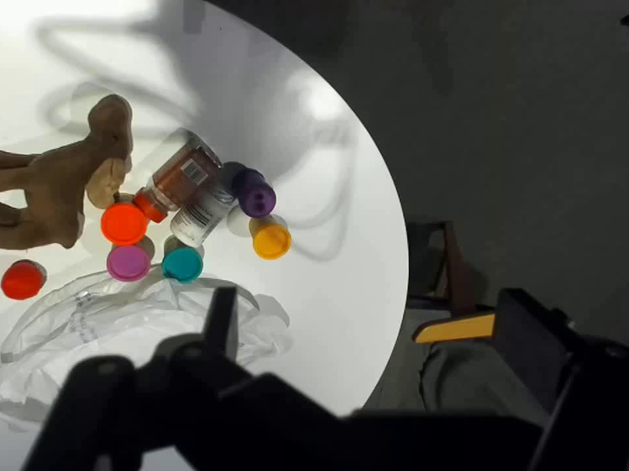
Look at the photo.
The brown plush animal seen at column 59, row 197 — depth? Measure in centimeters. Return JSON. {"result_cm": 49.8}
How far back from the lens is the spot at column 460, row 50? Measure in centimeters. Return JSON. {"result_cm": 147.3}
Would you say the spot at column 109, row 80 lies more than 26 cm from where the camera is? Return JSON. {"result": true}
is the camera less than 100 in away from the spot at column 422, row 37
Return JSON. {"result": true}
